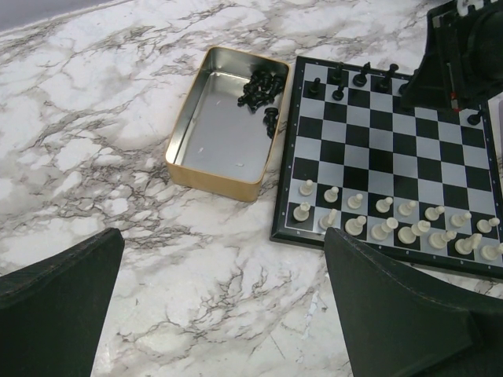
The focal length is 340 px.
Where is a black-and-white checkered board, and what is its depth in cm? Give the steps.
Pixel: (378, 149)
Edge pixels: (284, 148), (499, 184)
Apparent size = sqrt((499 - 284)^2 + (184 - 148)^2) = 218 px
Real size ≈ 27.9 cm
Distance = focal length * real size / apparent size = 340 * 27.9 / 218 = 43.5 cm
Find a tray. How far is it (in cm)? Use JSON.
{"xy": [218, 149], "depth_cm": 45.0}
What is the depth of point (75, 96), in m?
0.478
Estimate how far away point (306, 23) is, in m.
0.557
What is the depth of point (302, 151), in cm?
43.7
